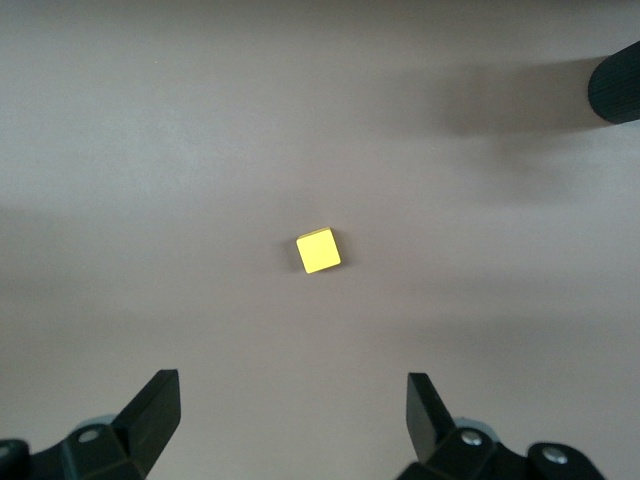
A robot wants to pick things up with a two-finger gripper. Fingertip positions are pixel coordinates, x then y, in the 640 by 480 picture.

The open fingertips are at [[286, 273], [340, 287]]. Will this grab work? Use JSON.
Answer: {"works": false, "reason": "slips"}

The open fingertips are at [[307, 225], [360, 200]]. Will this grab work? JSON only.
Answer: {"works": false, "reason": "slips"}

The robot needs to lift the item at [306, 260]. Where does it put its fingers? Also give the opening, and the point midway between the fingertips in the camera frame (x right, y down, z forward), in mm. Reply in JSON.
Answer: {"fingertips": [[296, 256], [342, 240]], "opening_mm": 70, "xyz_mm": [-4, 10, 558]}

